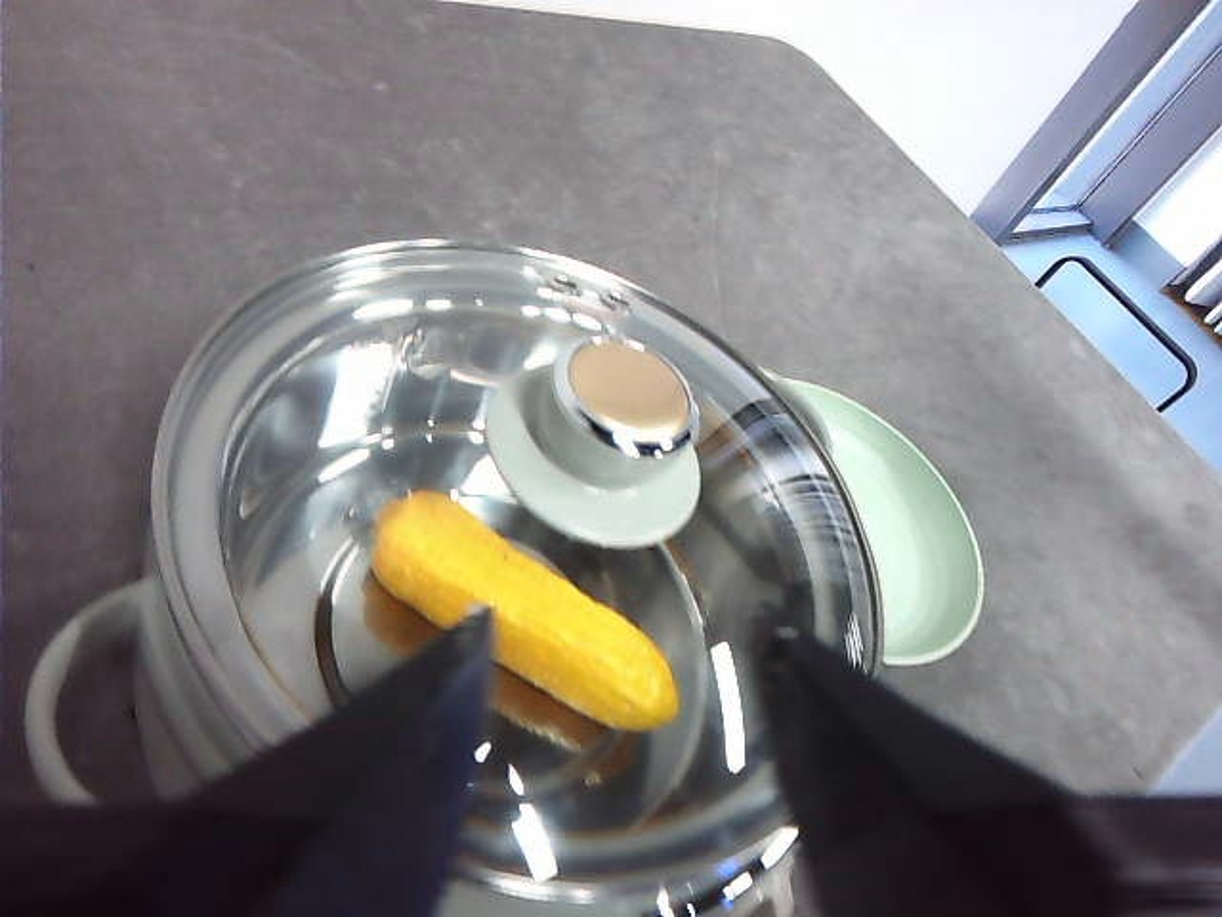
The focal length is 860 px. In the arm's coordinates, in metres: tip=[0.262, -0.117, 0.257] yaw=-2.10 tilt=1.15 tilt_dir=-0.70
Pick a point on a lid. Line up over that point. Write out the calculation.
Lid: pixel (554, 482)
Going straight down, the gripper lands at: (460, 881)
Gap right in the picture ~ 0.007 m
Gap up in the picture ~ 0.098 m
Picture right, in the arm's axes = (cos(yaw), sin(yaw)) = (cos(-2.10), sin(-2.10)) = (-0.505, -0.863)
Picture up, in the arm's axes = (-sin(yaw), cos(yaw)) = (0.863, -0.505)
Move = gap right * picture right + gap up * picture up = 0.007 * (-0.505, -0.863) + 0.098 * (0.863, -0.505) = (0.081, -0.056) m
New position = tip + move = (0.262, -0.117) + (0.081, -0.056) = (0.343, -0.173) m
Length of the move = sqrt(0.081**2 + (-0.056)**2) = 0.098 m
Already lined up (within 0.02 m)? 0.098 >= 0.02, so no
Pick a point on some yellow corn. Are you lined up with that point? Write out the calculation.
Yellow corn: pixel (522, 608)
Going straight down, the gripper lands at: (460, 881)
Gap right in the picture ~ 0.017 m
Gap up in the picture ~ 0.104 m
Picture right, in the arm's axes = (cos(yaw), sin(yaw)) = (cos(-2.10), sin(-2.10)) = (-0.505, -0.863)
Picture up, in the arm's axes = (-sin(yaw), cos(yaw)) = (0.863, -0.505)
Move = gap right * picture right + gap up * picture up = 0.017 * (-0.505, -0.863) + 0.104 * (0.863, -0.505) = (0.081, -0.067) m
New position = tip + move = (0.262, -0.117) + (0.081, -0.067) = (0.343, -0.184) m
Length of the move = sqrt(0.081**2 + (-0.067)**2) = 0.105 m
Lined up (within 0.02 m)? 0.105 >= 0.02, so no
